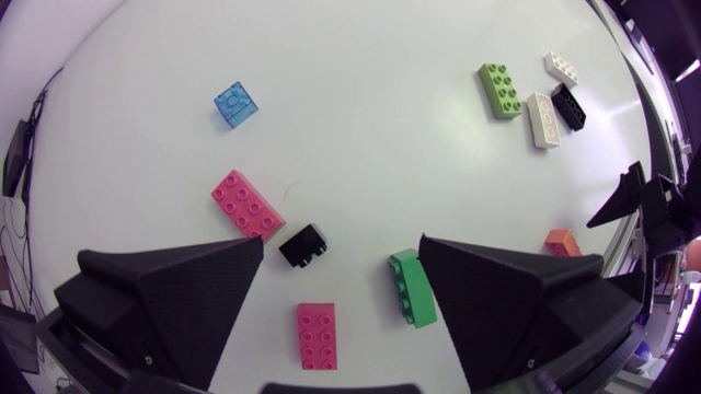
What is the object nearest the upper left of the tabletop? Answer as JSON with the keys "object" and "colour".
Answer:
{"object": "toy building brick", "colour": "blue"}
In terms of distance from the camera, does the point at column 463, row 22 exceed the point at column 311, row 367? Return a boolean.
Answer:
True
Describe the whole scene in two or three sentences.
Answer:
The camera looks down on a pale, rounded tabletop with plastic bricks spread across it. Two black gripper fingers come in from the lower part of the view, and cables can be seen beyond the left edge of the table.
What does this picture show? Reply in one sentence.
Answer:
It shows toy building bricks in several colours scattered on a white table, with dark gripper fingers reaching in from the bottom.
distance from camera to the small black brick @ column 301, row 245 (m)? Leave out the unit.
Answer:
0.177
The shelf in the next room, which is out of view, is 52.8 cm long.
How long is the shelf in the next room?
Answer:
52.8 cm
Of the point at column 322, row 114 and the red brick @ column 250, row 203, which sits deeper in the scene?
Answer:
point at column 322, row 114
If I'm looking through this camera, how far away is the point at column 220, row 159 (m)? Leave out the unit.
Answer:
0.220
